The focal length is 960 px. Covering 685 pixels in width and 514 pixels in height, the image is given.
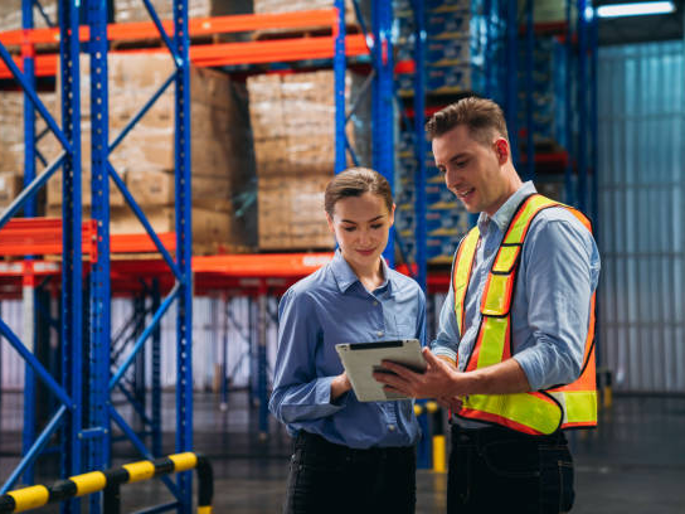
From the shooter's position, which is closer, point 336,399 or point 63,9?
point 336,399

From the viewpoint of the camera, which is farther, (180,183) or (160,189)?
(160,189)

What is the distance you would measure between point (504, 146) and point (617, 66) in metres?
20.8

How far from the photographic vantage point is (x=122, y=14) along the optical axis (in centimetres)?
987

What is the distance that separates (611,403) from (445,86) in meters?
10.3

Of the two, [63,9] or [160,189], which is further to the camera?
[160,189]

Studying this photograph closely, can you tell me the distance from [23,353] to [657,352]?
18620 mm

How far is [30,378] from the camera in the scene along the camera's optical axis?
30.1 feet

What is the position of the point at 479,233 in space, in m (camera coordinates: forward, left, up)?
(2.78, -0.40, 0.07)

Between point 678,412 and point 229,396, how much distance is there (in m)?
10.5

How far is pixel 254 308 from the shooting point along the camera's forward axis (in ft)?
85.1

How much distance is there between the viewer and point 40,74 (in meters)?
9.99

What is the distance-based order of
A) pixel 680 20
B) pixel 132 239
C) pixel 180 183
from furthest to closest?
1. pixel 680 20
2. pixel 132 239
3. pixel 180 183

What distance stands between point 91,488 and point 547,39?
12.5 metres

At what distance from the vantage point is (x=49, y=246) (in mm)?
7487

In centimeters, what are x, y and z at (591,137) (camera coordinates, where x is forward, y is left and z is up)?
(1977, -514, 246)

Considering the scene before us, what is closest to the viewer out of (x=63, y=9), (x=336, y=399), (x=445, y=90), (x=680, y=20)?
(x=336, y=399)

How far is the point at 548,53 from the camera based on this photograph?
15.1m

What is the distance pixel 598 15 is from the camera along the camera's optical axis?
2185 centimetres

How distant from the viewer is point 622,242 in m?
21.7

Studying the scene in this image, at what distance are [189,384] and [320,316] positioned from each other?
154 inches

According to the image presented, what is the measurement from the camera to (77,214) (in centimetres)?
510

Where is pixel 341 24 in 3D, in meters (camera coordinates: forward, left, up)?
(8.05, 0.01, 1.96)
